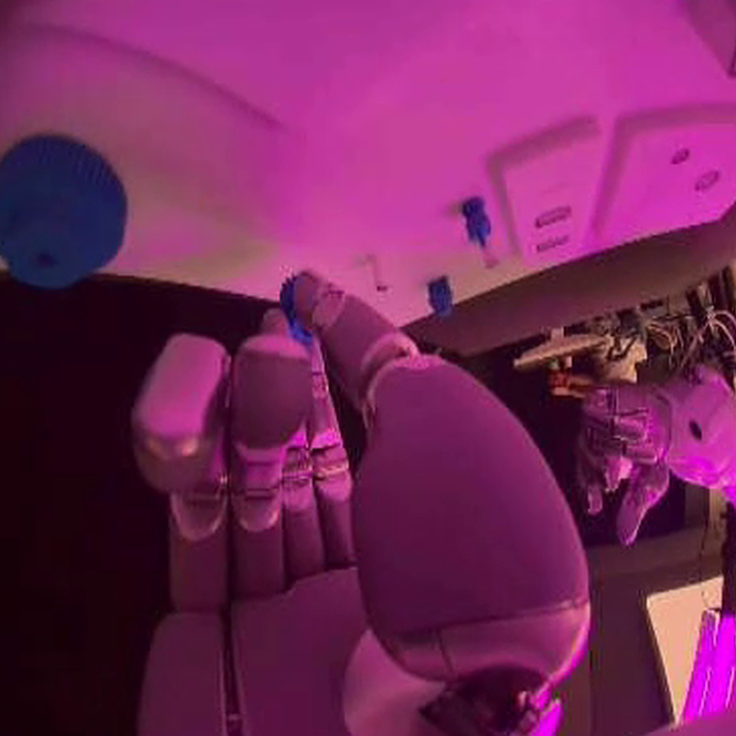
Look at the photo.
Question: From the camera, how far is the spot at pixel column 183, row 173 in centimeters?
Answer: 8.2 cm

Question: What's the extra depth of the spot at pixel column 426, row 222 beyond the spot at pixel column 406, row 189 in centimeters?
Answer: 2.8 cm

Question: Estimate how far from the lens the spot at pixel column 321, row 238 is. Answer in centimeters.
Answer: 14.6 cm

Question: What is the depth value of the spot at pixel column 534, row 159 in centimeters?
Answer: 9.9 cm

